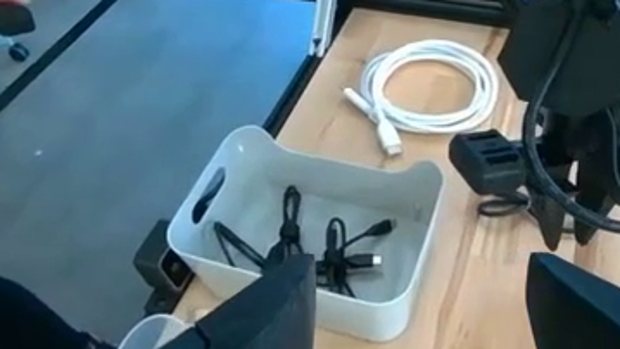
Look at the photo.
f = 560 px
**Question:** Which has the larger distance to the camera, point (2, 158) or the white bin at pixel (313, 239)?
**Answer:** point (2, 158)

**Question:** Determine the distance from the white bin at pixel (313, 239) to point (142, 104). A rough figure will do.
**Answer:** roughly 1.6 metres

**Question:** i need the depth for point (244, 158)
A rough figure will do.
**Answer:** roughly 0.5 metres

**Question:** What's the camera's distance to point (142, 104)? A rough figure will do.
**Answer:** roughly 2.0 metres

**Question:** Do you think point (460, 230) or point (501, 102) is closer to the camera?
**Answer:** point (460, 230)

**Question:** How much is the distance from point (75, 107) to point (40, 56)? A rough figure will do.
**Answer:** roughly 0.4 metres

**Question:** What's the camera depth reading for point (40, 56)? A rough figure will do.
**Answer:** roughly 2.3 metres

